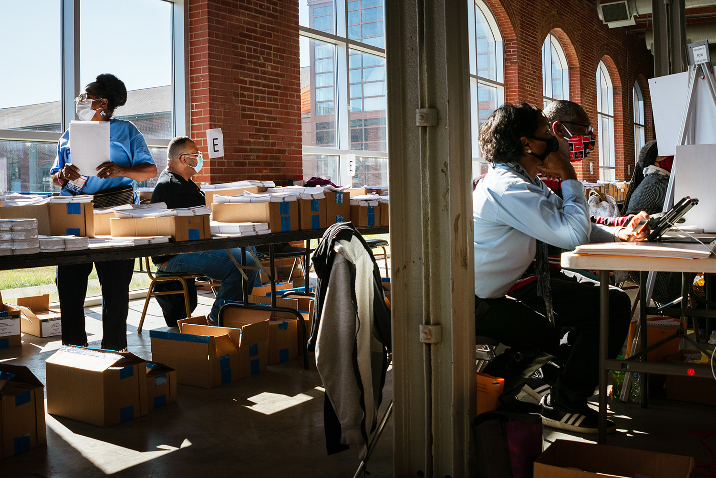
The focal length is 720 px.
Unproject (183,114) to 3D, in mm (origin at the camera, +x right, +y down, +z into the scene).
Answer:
(-1547, -1102, 6255)

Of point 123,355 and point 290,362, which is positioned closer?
point 123,355

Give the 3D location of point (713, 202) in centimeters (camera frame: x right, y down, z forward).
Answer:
(127, -14, 265)

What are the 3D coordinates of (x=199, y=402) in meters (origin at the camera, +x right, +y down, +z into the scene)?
(-0.71, 0.72, 3.22)

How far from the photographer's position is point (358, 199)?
179 inches

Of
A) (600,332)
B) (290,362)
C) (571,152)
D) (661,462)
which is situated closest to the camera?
(661,462)

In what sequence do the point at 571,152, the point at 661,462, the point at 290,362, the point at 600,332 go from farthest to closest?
the point at 290,362
the point at 571,152
the point at 600,332
the point at 661,462

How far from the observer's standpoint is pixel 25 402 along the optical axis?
8.53 feet

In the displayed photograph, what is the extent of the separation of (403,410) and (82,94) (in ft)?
8.01

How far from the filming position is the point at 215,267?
4.63 metres

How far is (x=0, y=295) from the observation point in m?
4.60

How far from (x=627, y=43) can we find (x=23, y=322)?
15.7 meters

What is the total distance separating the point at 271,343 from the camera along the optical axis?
3.90 m

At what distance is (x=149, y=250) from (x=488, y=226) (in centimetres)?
153

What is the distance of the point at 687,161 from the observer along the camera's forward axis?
8.70ft

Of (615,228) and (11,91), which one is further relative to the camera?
(11,91)

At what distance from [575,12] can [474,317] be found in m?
13.1

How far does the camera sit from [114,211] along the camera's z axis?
11.0ft

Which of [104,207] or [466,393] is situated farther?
[104,207]

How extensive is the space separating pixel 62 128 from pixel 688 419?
449 cm

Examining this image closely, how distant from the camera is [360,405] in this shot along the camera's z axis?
241 centimetres

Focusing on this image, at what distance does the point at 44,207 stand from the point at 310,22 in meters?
5.24

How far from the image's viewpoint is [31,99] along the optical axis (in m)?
5.10
